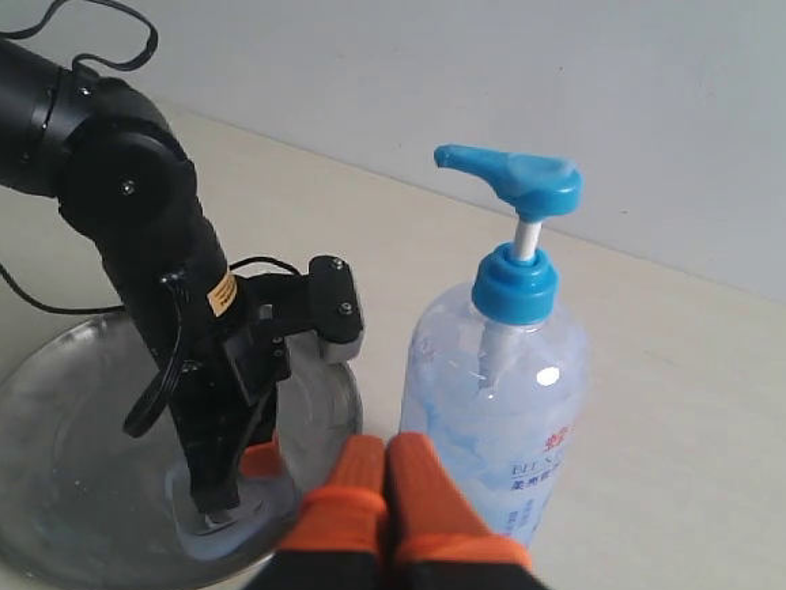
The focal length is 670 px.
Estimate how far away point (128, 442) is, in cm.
47.2
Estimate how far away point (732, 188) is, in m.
0.60
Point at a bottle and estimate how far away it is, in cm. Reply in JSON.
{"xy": [495, 394], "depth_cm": 29.8}
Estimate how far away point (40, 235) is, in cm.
64.9
